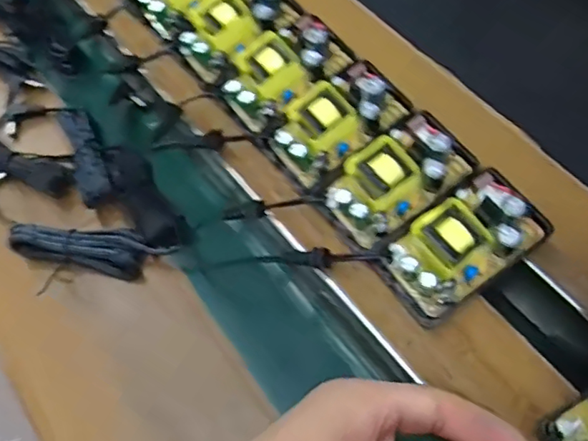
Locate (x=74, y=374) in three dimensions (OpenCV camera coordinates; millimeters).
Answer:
(-117, 82, 294)

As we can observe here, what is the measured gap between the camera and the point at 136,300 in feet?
1.042

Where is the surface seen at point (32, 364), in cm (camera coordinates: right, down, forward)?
(-13.9, 7.6, 29.2)

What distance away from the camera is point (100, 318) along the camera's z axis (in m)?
0.310

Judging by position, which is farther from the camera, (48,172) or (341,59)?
(48,172)

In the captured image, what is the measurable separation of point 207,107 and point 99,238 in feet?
0.319

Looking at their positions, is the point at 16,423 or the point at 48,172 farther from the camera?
the point at 48,172

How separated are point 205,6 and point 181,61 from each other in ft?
0.106

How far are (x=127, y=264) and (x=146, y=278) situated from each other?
0.61 inches

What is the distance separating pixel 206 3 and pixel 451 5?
18.2cm

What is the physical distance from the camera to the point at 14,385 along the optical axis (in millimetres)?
287

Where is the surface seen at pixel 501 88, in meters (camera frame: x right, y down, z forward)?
(0.139, -0.088, 0.370)

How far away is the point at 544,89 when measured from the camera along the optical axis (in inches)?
13.95

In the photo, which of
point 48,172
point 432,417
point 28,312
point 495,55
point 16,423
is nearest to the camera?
point 432,417

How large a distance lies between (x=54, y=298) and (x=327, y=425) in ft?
0.631

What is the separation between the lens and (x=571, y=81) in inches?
13.57

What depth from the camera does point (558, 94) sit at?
34.9 cm

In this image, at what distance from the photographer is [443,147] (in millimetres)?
249

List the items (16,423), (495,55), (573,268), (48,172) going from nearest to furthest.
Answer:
(573,268), (16,423), (48,172), (495,55)

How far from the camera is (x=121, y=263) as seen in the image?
31.3cm

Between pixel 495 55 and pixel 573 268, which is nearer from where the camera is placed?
pixel 573 268

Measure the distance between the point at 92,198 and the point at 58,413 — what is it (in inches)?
4.71

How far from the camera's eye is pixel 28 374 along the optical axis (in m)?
0.290
